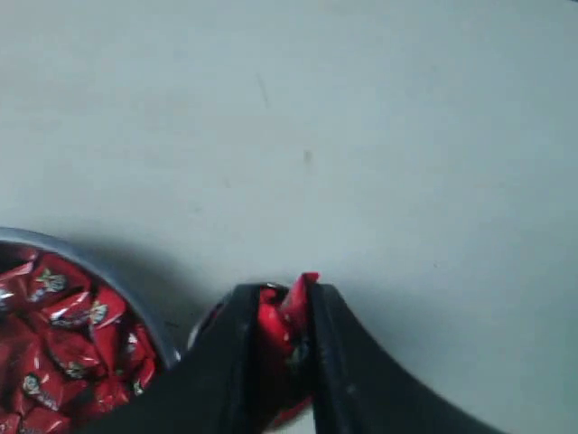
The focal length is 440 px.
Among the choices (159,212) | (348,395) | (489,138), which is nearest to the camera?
(348,395)

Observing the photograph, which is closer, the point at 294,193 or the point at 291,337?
the point at 291,337

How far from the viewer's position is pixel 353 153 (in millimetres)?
315

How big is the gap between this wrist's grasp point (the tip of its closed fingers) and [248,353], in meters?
0.032

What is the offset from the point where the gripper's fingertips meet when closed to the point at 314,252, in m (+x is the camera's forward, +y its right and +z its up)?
(0.177, 0.019, -0.004)

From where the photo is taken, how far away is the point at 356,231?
0.303 m

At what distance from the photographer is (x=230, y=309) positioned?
0.326ft

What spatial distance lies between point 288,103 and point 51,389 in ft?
0.743

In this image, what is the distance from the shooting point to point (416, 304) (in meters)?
0.299

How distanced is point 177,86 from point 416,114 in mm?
173

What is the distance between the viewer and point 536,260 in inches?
12.44

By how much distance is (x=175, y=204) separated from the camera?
292 mm

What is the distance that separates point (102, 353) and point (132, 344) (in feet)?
0.051

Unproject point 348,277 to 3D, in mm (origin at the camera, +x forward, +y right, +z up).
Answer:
(297, 40, -52)

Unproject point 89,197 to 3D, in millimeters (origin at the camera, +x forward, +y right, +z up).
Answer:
(286, -126, 0)

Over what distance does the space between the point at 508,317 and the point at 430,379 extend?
0.070 m

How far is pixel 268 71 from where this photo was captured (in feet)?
1.050

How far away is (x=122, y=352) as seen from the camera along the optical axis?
250 millimetres

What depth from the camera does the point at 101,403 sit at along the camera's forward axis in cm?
24.6

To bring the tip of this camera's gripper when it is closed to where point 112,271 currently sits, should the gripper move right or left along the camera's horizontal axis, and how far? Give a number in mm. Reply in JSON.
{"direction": "left", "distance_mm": 95}

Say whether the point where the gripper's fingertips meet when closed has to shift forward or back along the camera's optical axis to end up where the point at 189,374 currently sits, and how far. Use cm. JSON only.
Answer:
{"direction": "back", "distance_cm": 4.5}

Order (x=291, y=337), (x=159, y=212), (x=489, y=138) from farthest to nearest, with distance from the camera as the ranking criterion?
(x=489, y=138)
(x=159, y=212)
(x=291, y=337)

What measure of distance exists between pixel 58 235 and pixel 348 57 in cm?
23.3

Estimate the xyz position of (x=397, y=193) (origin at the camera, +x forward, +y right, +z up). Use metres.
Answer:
(0.313, 0.077, 0.004)

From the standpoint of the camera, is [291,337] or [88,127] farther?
[88,127]

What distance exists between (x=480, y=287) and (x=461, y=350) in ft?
0.144
